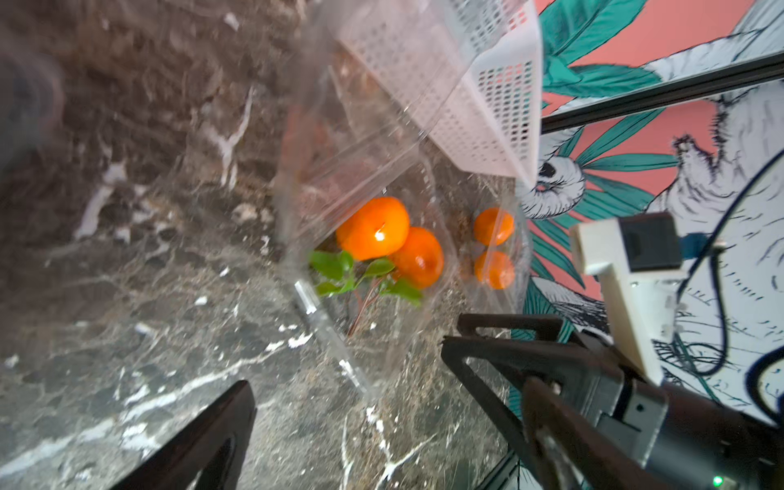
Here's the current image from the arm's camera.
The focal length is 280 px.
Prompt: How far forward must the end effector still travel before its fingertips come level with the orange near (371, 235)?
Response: Approx. 13.0cm.

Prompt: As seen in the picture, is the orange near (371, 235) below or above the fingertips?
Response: The orange near (371, 235) appears above the fingertips in the picture.

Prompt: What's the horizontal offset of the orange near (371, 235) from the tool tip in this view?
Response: Probably 1.0cm to the left.

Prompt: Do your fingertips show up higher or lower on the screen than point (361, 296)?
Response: The fingertips are lower in the image.

